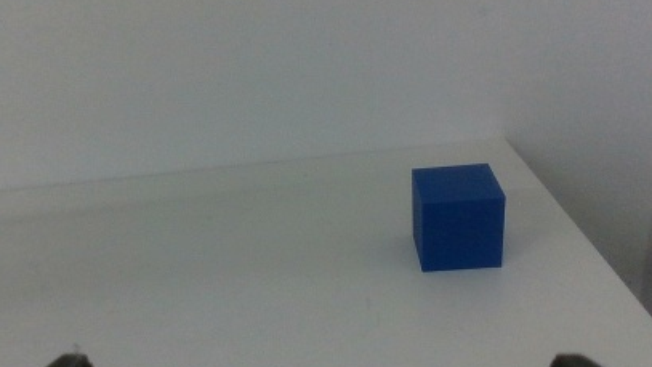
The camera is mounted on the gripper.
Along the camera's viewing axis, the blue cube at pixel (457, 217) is 0.45 meters out.
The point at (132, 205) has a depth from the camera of 0.59 meters.
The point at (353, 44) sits 0.61 meters from the camera.
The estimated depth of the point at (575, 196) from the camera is 0.69 meters.
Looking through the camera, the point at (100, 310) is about 0.45 meters away.
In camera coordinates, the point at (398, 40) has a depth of 0.61 meters.
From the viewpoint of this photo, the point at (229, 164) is 0.64 meters away.
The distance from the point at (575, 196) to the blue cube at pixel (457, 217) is 0.29 meters.
